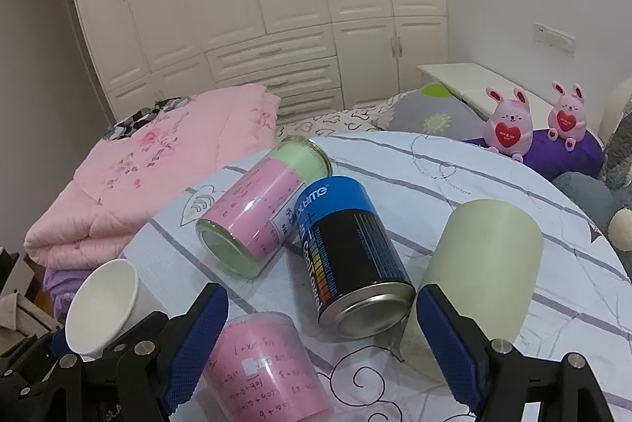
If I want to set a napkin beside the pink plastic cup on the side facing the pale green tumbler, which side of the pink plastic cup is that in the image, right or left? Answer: Right.
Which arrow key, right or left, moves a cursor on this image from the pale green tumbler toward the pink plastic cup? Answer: Left.
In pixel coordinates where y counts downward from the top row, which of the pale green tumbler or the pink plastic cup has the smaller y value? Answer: The pale green tumbler.
